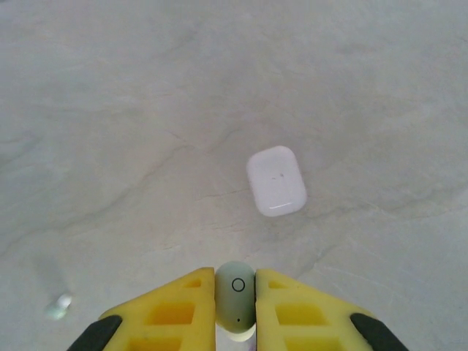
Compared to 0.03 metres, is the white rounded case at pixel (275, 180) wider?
yes

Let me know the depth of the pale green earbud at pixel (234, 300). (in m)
around 0.09 metres

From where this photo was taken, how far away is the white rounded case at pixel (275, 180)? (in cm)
around 25 centimetres

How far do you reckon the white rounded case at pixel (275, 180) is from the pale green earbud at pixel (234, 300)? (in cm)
around 16 centimetres

